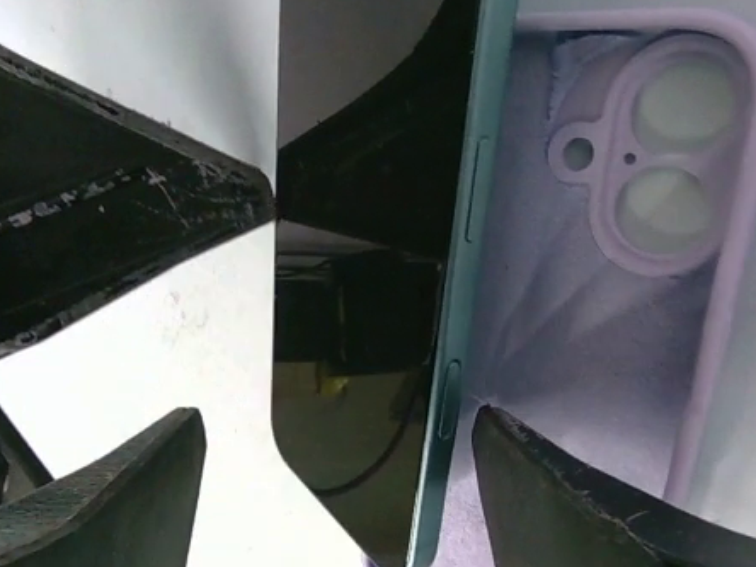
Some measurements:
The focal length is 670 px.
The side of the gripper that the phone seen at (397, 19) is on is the right.
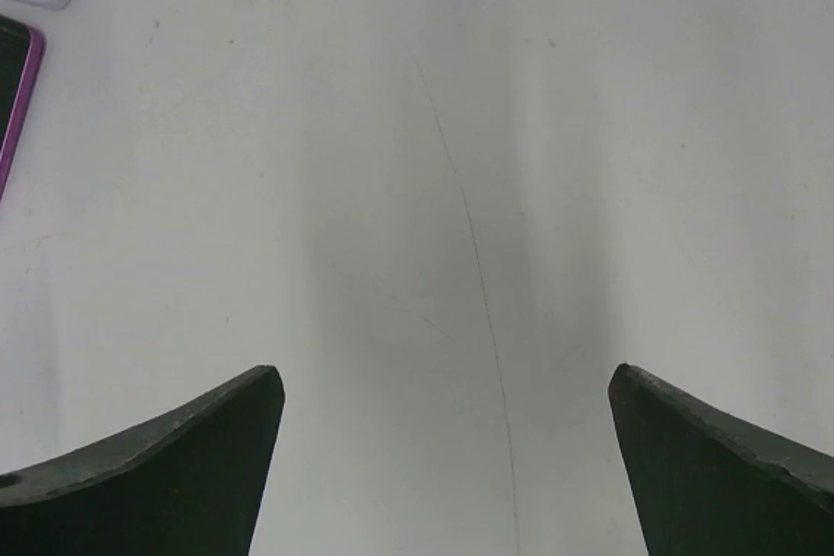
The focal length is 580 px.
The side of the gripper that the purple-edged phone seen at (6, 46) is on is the left.
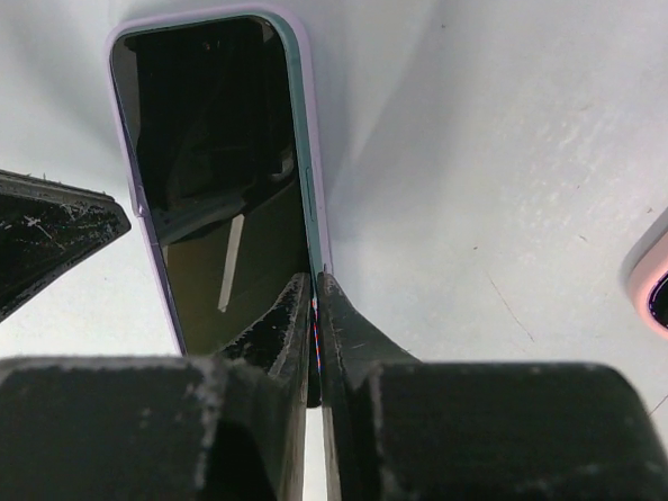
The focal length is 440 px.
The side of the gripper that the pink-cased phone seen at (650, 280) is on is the right.
